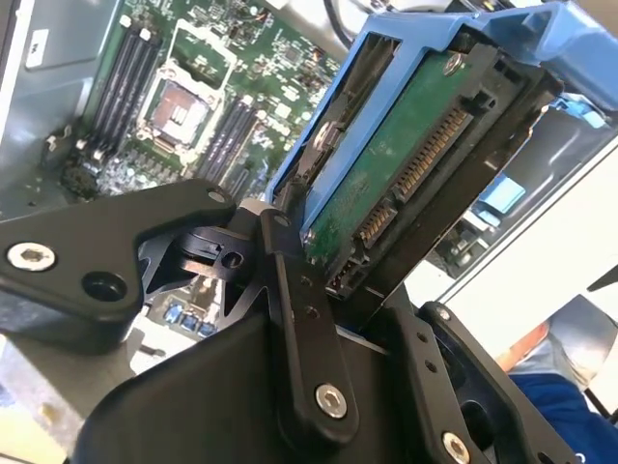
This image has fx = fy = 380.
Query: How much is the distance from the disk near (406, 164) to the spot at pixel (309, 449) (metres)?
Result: The distance is about 0.067 metres.
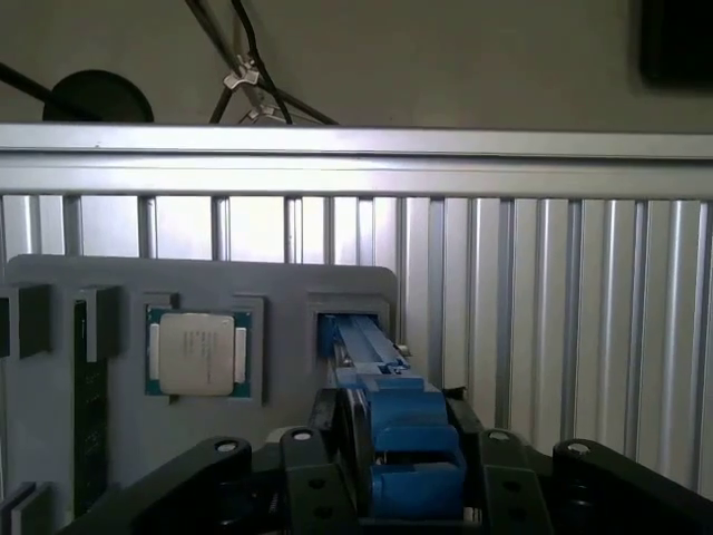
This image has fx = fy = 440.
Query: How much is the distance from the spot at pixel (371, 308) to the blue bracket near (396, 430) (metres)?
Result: The distance is about 0.122 metres.
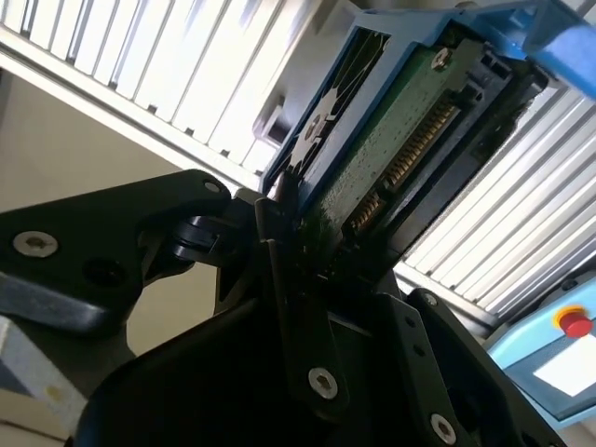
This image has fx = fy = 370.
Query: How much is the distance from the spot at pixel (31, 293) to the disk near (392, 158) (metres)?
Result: The distance is about 0.084 metres.
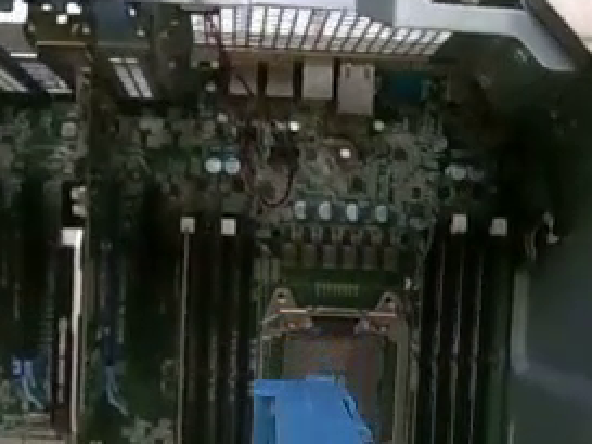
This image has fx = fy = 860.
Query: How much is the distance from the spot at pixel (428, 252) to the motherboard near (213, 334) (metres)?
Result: The distance is about 0.120 metres.
